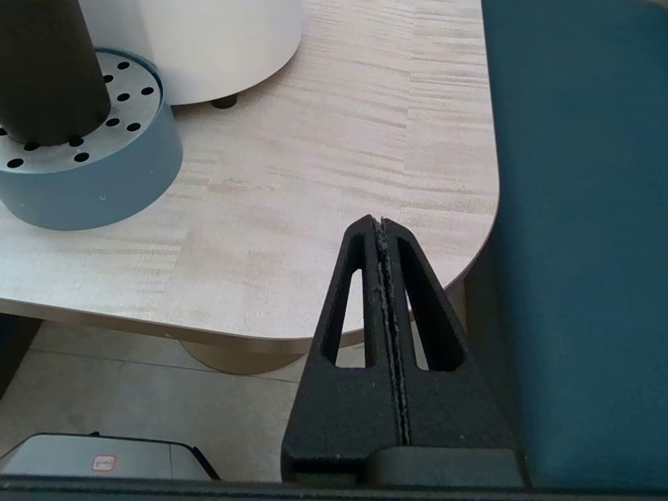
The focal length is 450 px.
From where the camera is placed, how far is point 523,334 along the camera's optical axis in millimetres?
596

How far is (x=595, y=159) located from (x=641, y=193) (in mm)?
93

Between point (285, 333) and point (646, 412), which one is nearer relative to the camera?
point (285, 333)

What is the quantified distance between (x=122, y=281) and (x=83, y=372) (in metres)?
0.914

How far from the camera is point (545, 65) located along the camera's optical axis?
922 mm

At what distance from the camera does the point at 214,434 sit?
0.944m

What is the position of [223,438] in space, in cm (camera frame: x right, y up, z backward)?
(-23.3, -39.5, -93.9)

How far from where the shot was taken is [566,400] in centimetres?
53.6

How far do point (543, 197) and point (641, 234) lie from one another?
0.153 m

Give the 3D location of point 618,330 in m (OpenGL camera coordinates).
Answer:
(0.376, -0.105, -0.587)

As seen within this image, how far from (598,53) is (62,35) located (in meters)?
1.064

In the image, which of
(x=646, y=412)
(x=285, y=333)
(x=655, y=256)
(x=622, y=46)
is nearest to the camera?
(x=285, y=333)

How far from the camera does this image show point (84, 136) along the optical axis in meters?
0.257

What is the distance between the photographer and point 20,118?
0.235 meters

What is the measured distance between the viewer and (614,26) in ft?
3.333

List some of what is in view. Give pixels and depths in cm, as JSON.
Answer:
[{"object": "cup", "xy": [13, 70], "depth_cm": 21.3}]

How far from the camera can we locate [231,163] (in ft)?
1.037

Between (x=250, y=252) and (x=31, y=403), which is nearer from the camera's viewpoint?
(x=250, y=252)
